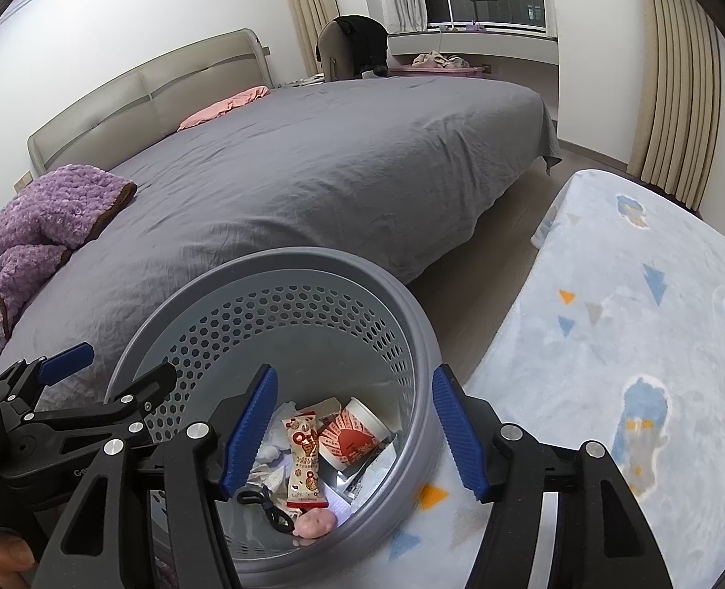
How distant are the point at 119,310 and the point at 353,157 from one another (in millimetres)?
377

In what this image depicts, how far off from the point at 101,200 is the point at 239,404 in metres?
0.693

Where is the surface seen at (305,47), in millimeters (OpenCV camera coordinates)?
(-504, -2299, 2096)

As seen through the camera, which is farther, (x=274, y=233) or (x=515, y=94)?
(x=515, y=94)

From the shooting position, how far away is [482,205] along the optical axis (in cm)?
67.9

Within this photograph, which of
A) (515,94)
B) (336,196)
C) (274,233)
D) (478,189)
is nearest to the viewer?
(274,233)

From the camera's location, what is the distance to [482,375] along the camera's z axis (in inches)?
6.75

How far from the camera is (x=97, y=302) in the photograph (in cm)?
26.6

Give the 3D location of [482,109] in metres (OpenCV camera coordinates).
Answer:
(0.293, -0.448, 0.595)

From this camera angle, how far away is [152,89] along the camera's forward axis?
1333mm

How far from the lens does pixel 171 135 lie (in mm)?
1541

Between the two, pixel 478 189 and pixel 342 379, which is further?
pixel 478 189

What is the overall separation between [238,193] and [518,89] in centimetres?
97.5

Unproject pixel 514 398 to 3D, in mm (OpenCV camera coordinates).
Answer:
(90, 61, 156)

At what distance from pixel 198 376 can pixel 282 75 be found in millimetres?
2800

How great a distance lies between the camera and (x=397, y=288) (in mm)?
207

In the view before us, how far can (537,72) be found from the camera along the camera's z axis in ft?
5.112

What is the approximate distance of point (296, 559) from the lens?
0.094 m

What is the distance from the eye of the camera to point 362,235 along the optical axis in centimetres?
44.6

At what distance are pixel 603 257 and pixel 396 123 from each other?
42.3cm

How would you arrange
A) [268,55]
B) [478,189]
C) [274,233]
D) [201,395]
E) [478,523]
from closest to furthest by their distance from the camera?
[478,523]
[201,395]
[274,233]
[478,189]
[268,55]

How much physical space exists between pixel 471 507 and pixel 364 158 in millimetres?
439

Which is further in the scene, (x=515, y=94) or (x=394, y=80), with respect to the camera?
(x=394, y=80)
